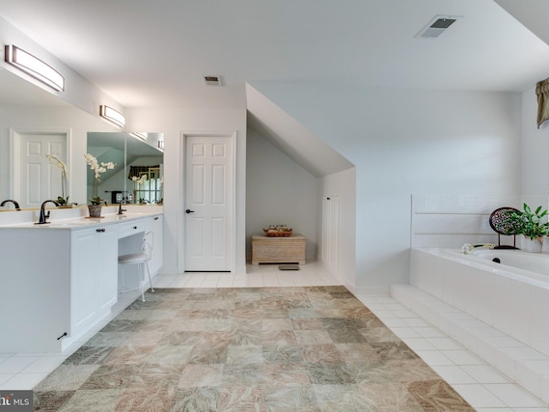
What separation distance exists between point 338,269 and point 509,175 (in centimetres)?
225

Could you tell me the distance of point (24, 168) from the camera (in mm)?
2394

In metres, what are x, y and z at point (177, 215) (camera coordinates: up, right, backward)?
(-0.13, -1.33, -4.36)

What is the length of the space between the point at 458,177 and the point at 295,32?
2445 mm

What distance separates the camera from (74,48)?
8.81ft

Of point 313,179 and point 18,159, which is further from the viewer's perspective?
point 313,179

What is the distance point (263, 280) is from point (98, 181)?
7.39 feet

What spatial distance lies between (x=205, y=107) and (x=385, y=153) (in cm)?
243

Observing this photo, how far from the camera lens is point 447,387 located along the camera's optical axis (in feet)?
5.85

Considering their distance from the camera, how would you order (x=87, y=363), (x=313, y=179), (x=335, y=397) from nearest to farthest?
(x=335, y=397), (x=87, y=363), (x=313, y=179)

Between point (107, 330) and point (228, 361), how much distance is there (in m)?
1.13

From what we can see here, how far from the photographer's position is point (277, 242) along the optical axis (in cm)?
511

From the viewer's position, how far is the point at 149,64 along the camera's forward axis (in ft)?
9.78

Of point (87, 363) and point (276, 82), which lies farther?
point (276, 82)

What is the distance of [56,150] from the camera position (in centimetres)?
277

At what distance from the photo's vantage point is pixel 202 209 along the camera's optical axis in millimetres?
4541

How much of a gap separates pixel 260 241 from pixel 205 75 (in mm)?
2664

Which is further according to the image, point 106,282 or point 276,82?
point 276,82

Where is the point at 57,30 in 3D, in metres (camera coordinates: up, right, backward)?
(1.31, -1.62, -2.39)

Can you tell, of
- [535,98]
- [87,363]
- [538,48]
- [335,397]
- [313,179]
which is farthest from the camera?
[313,179]

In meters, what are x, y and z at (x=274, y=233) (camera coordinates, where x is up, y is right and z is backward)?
(-0.46, 0.00, -5.23)

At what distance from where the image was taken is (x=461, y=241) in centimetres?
360

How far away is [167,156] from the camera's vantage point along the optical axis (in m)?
4.38
